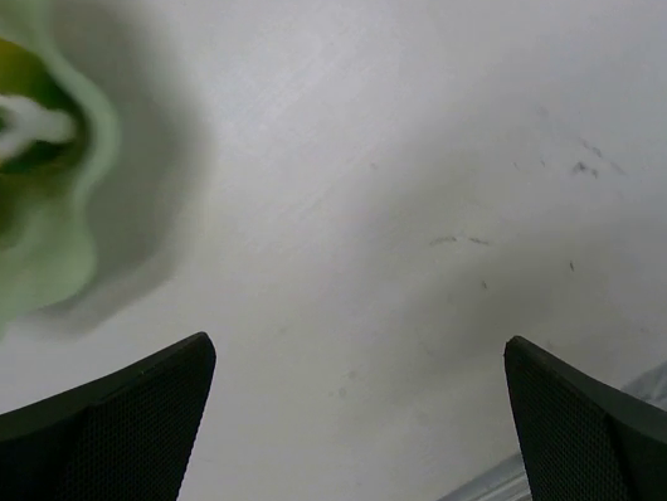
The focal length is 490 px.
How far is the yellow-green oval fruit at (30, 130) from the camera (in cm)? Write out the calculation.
Actual span ≈ 6.1 cm
Endpoints: (30, 53), (30, 174)
Span in the image = 174 - 53 = 121 px
Distance from the camera = focal length · actual span / span in the image = 490 · 6.1 / 121 = 24.7 cm
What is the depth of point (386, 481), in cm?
33.3
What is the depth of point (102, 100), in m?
0.227
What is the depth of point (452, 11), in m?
0.257
